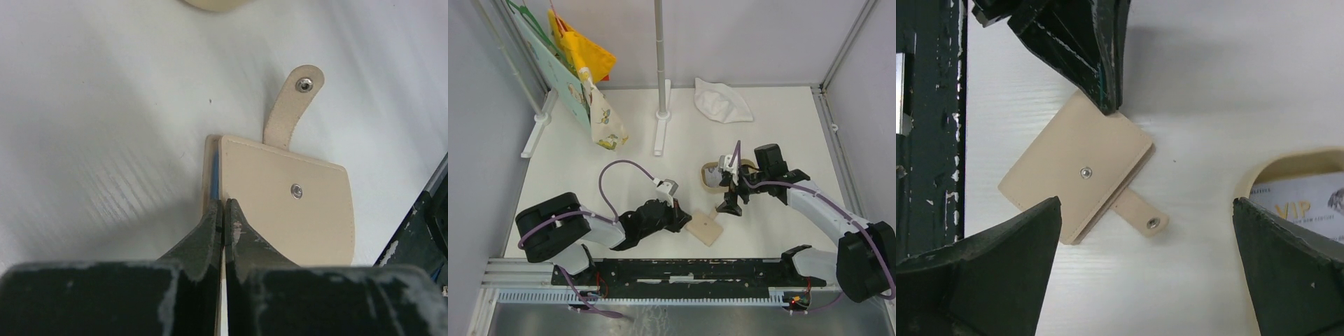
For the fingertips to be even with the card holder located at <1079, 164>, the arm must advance 65 millimetres.
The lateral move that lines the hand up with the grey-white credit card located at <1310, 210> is 122 millimetres right.
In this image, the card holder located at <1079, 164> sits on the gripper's left.
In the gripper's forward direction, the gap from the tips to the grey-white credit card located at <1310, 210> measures 36 millimetres.
